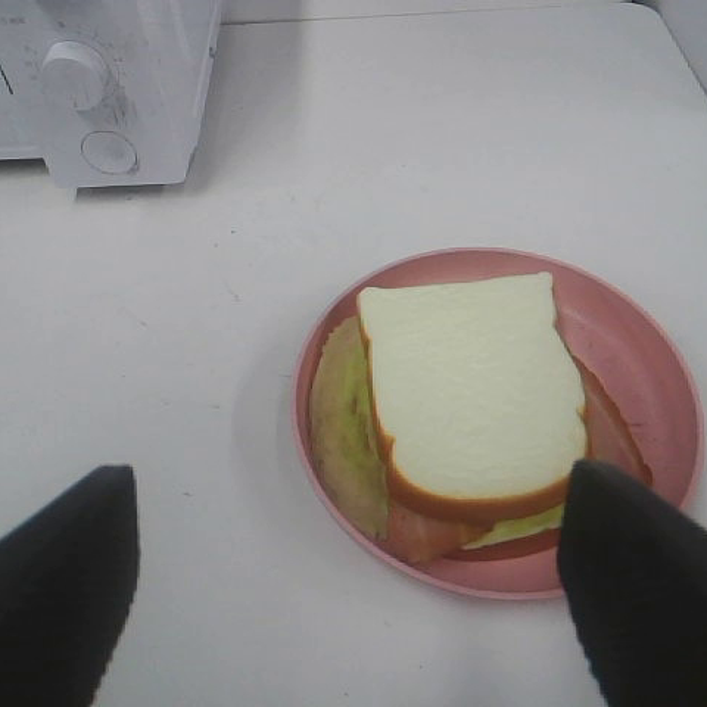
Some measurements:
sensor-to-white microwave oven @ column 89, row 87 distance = 0.441 meters
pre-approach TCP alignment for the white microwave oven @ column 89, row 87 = left 0.147 meters, then up 0.047 meters
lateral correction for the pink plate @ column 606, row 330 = right
